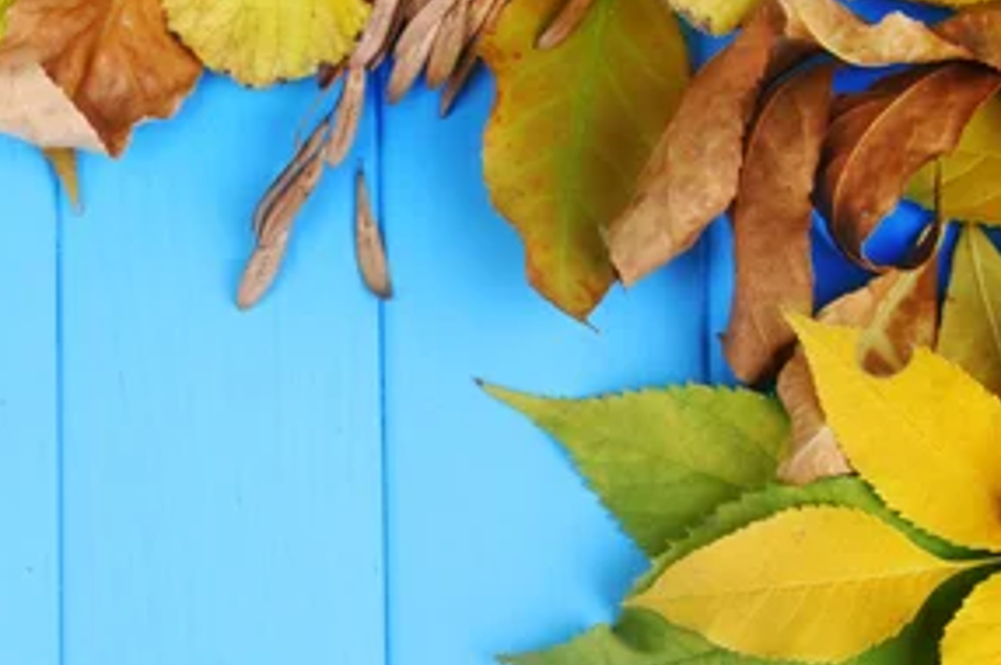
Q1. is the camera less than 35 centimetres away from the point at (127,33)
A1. no

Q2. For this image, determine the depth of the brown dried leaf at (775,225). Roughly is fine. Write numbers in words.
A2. sixty-seven centimetres

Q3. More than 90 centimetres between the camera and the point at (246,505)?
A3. no

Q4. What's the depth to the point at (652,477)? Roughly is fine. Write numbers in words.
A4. sixty-eight centimetres

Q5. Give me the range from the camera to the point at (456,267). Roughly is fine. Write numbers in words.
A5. sixty-nine centimetres

